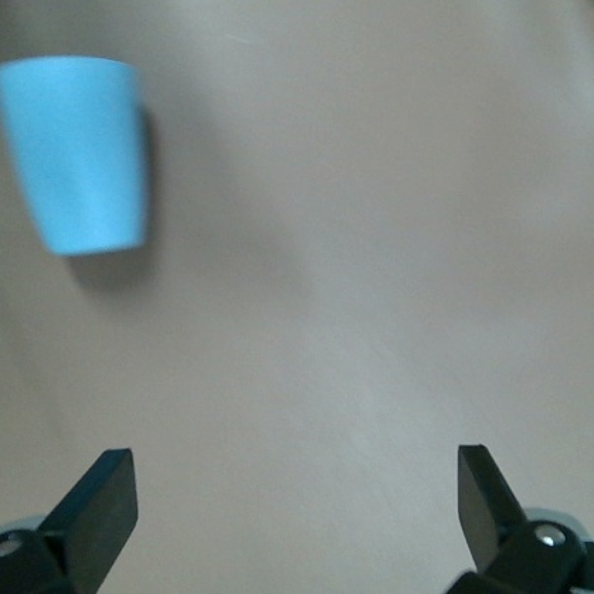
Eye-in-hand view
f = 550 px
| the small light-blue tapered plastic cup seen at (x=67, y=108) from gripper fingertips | 9.6 inches |
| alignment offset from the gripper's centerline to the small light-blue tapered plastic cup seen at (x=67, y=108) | left 5.4 inches; up 4.9 inches |
